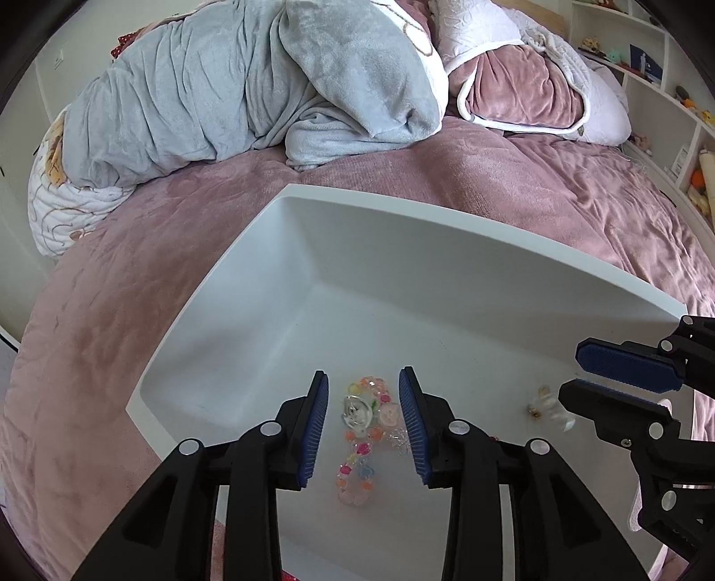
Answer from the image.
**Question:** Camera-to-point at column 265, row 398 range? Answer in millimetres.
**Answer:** Around 199 mm.

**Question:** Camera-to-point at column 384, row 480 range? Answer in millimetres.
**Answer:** Around 156 mm.

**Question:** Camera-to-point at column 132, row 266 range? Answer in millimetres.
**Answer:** Around 318 mm.

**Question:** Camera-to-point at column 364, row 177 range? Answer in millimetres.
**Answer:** Around 330 mm.

